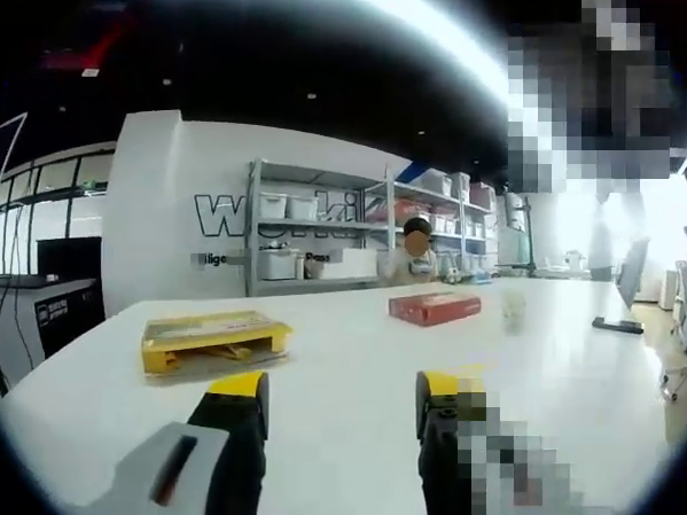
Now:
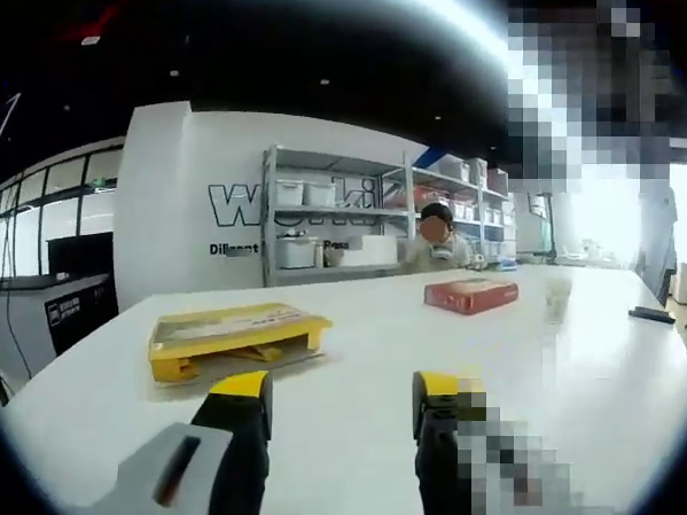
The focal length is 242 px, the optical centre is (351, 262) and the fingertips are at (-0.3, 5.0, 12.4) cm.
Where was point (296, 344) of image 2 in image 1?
[260, 346]
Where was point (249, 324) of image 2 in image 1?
[225, 327]
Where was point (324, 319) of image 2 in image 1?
[285, 325]
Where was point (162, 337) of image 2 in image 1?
[151, 336]
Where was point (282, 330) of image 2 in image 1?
[250, 334]
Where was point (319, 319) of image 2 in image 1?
[281, 325]
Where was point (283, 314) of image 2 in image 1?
[255, 321]
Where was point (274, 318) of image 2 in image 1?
[247, 323]
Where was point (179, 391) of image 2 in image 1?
[164, 381]
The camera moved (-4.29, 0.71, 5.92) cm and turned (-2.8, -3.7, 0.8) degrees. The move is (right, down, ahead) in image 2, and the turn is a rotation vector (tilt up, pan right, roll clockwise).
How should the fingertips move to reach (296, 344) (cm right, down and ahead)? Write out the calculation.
In image 1: (260, 346)
Lens distortion: too large to triangulate
Depth: about 32.4 cm
Right of the camera: about -7.8 cm
Down from the camera: about 11.6 cm
Offset = (right, down, depth) - fingertips = (-7.8, 11.6, 32.4) - (-0.3, 5.0, 12.4) = (-7.5, 6.6, 20.0) cm
Between the fingers? no
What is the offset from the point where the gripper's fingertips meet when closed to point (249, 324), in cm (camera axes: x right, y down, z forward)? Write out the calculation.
In image 1: (225, 327)
Lens distortion: too large to triangulate
Depth: about 31.4 cm
Right of the camera: about -14.5 cm
Down from the camera: about 8.7 cm
Offset = (right, down, depth) - fingertips = (-14.5, 8.7, 31.4) - (-0.3, 5.0, 12.4) = (-14.2, 3.7, 19.0) cm
Between the fingers? no
